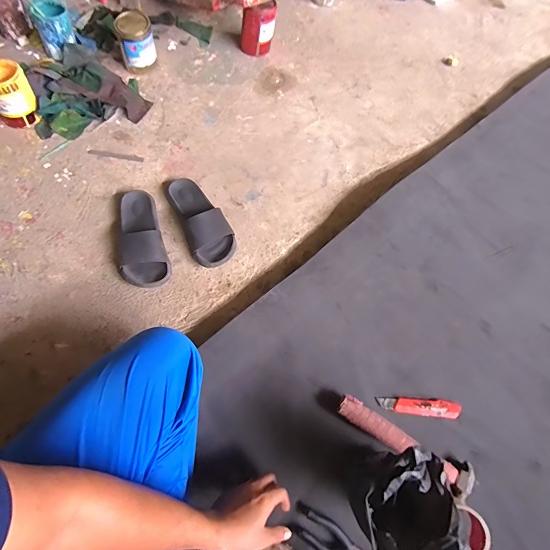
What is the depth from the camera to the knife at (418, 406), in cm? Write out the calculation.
Edge pixels: (377, 402), (461, 410)
Real span across the line of sight ≈ 17.2 cm
Span in pixels = √((461 - 377)² + (410 - 402)²) = 84 px
Focal length ≈ 350 px
Distance = focal length × real span / span in pixels = 350 × 17.2 / 84 = 71.7 cm
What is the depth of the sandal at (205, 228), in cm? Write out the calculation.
Edge pixels: (183, 177), (220, 265)
Real span across the line of sight ≈ 24.5 cm
Span in pixels = √((220 - 183)² + (265 - 177)²) = 95 px
Distance = focal length × real span / span in pixels = 350 × 24.5 / 95 = 90.3 cm
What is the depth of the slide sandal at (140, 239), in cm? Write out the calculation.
Edge pixels: (125, 192), (149, 287)
Real span across the line of sight ≈ 24.3 cm
Span in pixels = √((149 - 125)² + (287 - 192)²) = 98 px
Distance = focal length × real span / span in pixels = 350 × 24.3 / 98 = 86.8 cm
